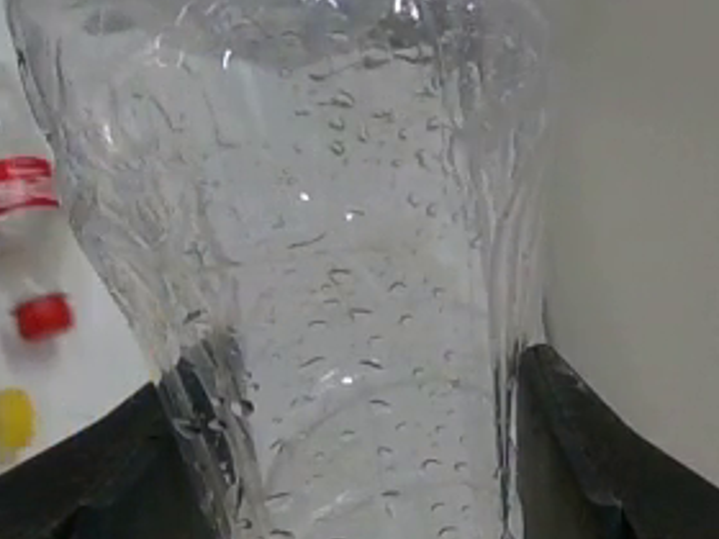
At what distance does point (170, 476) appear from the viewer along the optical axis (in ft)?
0.349

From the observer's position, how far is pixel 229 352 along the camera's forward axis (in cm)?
12.7

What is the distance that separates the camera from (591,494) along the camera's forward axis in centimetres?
8.8

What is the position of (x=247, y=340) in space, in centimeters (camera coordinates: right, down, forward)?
(-1.4, 0.9, 12.8)

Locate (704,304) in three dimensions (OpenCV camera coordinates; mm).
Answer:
(235, 23, 672)

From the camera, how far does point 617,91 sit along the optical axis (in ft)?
2.498

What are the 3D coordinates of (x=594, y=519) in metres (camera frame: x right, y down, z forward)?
(0.020, 0.021, 0.083)

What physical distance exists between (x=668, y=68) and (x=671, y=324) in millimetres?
186

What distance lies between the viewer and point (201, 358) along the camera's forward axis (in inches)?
4.96

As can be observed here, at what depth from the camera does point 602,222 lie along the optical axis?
0.765 m

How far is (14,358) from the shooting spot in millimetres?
580

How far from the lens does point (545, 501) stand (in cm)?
11.4

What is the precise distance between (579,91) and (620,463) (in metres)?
0.741

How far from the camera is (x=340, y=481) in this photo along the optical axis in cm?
13.2
